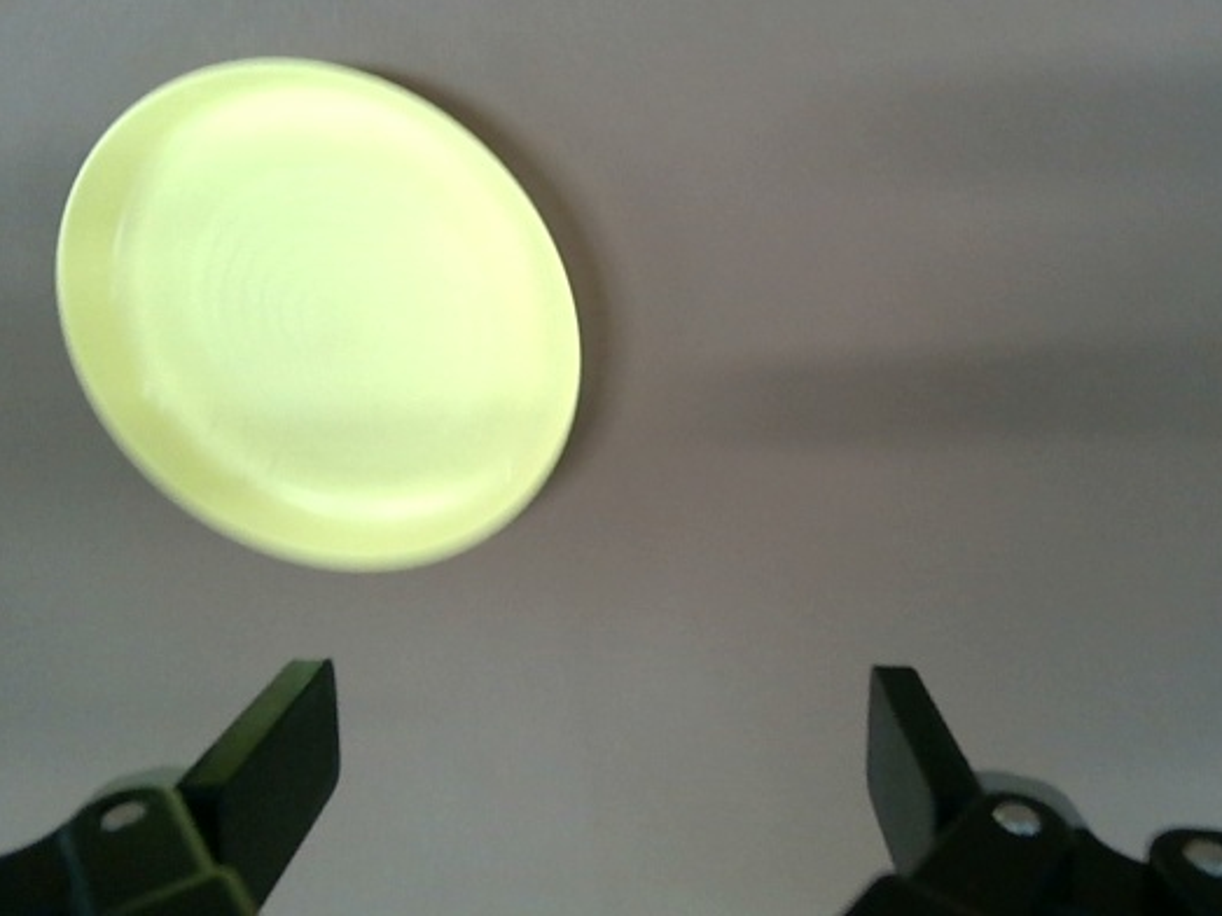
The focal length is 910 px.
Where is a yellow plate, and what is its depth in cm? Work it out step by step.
Pixel: (311, 290)
Edges: (121, 116), (518, 513)
Span in the image = √((518 - 121)² + (513 - 116)²) = 561 px
Real span ≈ 19.1 cm
Depth = focal length · real span / span in the image = 910 · 19.1 / 561 = 31.0 cm
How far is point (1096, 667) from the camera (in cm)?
36.2
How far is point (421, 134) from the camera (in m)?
0.300
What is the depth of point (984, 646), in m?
0.363
